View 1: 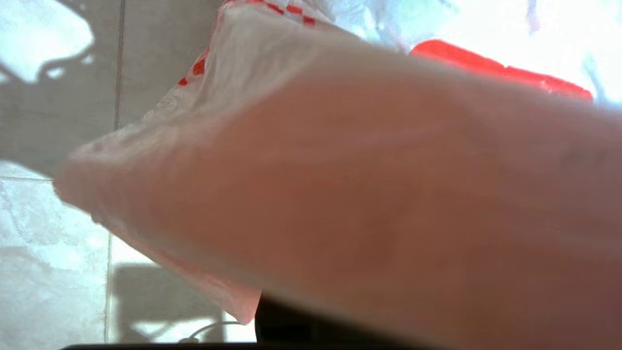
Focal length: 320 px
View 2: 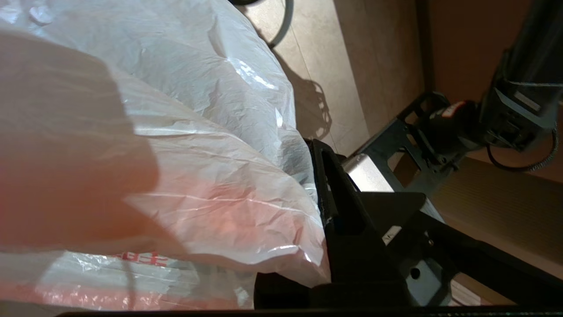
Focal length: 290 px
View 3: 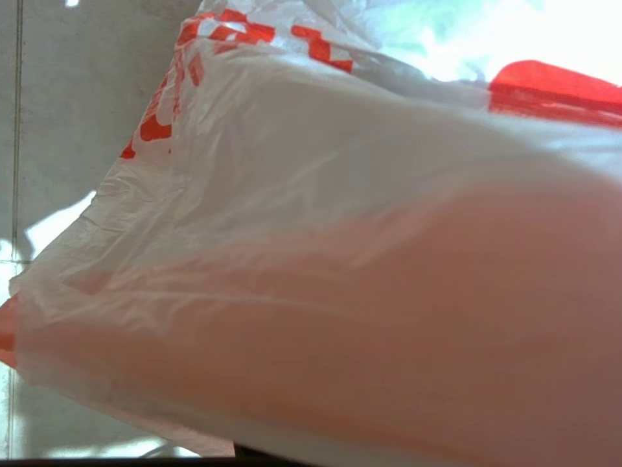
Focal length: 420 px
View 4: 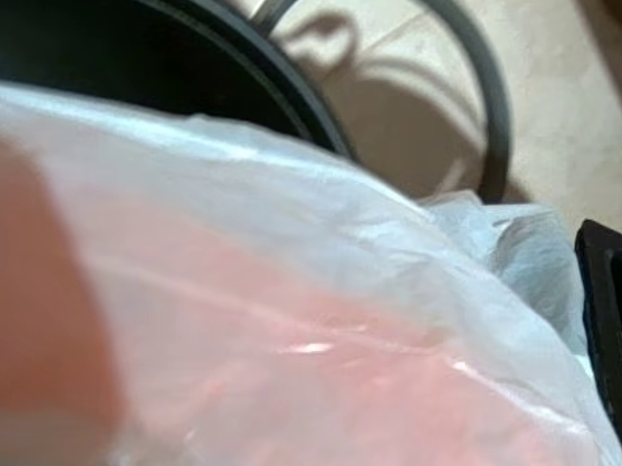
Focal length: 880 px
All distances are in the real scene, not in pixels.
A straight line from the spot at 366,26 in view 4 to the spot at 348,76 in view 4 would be 1.7 inches long.
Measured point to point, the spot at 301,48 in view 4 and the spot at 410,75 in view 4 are 3.9 inches apart.
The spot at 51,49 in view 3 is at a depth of 11.2 inches.
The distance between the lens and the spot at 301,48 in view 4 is 27.1 inches.
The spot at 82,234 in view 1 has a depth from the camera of 13.9 inches.
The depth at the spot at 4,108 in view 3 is 11.4 inches.
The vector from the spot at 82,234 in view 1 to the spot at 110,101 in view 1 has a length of 6.2 inches.
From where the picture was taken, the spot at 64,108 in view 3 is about 11.9 inches away.
